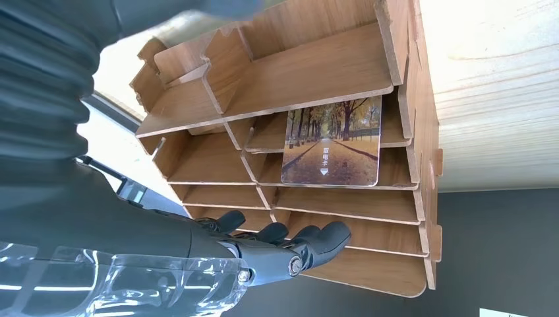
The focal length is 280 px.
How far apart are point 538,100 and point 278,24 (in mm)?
196

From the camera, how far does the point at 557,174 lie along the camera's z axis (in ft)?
0.833

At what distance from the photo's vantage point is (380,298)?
0.277m

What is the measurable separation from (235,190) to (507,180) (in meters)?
0.265

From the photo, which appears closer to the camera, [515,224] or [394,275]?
[394,275]

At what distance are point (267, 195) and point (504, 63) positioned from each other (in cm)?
18.6

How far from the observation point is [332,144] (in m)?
0.154

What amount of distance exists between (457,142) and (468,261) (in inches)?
4.35

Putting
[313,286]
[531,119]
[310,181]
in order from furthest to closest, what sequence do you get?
[313,286] → [531,119] → [310,181]

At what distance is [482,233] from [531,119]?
115mm

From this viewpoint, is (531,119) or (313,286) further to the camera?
(313,286)

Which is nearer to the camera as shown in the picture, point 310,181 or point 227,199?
point 310,181

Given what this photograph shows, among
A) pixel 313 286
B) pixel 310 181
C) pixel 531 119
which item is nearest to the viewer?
pixel 310 181

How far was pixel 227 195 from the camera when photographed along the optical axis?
0.809 feet

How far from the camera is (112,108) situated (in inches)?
14.82

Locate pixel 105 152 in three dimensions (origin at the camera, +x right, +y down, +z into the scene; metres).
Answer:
(-0.322, -0.017, 0.526)

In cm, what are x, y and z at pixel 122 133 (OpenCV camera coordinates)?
(-21.4, -3.9, 38.8)

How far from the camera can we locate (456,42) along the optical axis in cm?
18.9

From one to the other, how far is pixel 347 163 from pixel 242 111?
71mm

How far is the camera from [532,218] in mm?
260

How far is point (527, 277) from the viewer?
0.762 feet

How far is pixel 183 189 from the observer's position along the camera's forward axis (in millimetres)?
273

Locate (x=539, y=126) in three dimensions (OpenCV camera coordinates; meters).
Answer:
(0.206, -0.028, 0.221)
